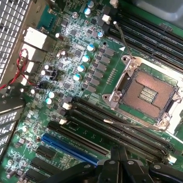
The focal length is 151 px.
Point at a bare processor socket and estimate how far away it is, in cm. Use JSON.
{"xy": [148, 93], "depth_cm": 19.7}
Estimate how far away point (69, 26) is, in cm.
19.5
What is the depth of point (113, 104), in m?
0.200
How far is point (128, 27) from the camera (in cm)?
18.7
